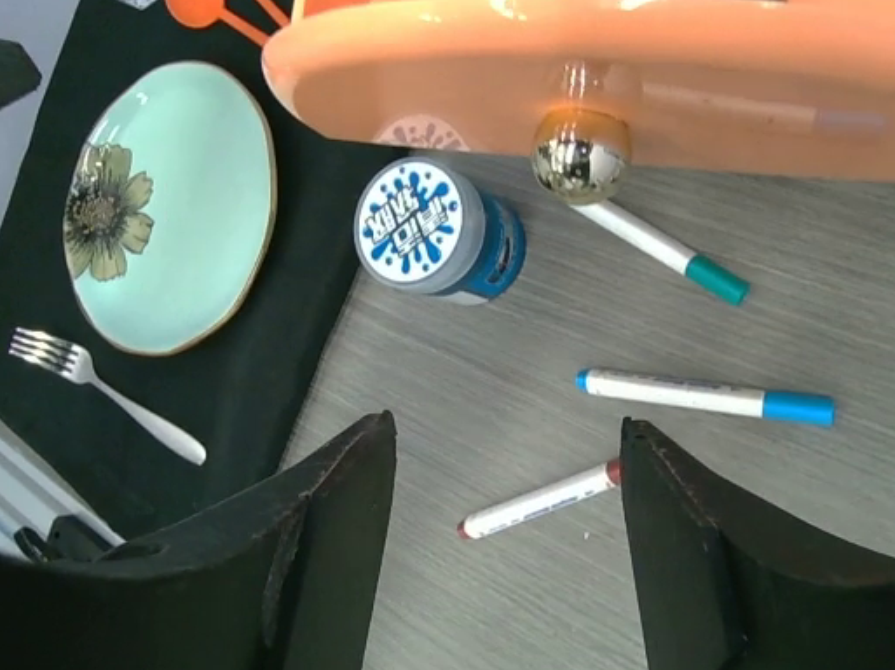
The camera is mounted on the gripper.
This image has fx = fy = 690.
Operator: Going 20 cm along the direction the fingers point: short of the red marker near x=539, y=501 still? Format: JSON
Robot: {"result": false}
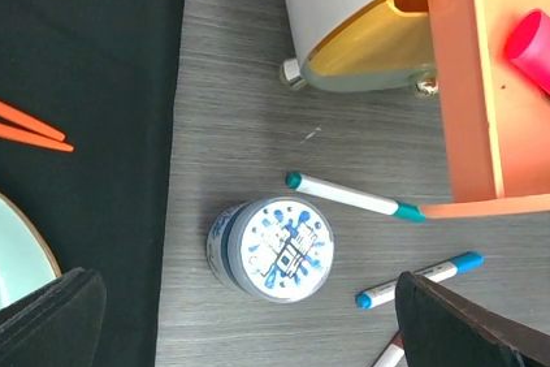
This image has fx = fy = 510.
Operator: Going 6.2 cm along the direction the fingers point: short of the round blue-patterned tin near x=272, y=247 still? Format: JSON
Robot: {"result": true}
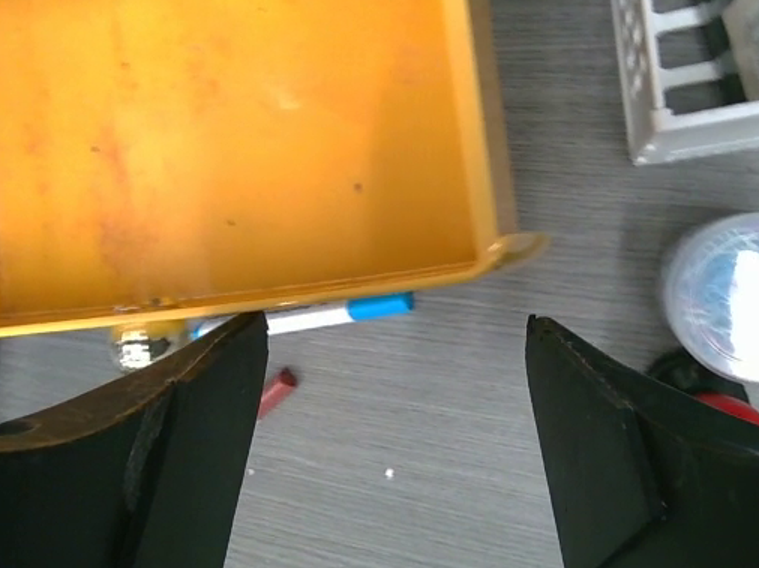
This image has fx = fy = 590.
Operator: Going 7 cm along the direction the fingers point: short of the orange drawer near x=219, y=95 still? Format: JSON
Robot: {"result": true}
